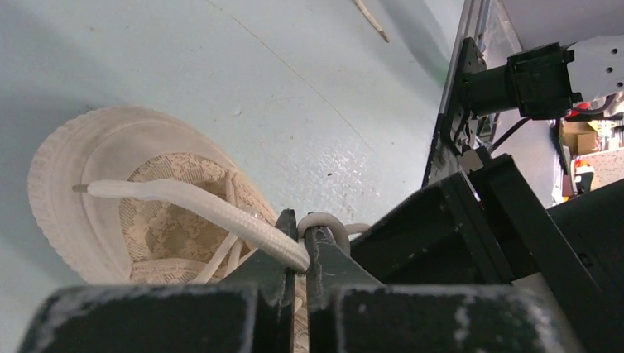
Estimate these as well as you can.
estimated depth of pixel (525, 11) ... 701mm
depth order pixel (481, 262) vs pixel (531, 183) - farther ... pixel (531, 183)
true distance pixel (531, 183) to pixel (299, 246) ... 770mm
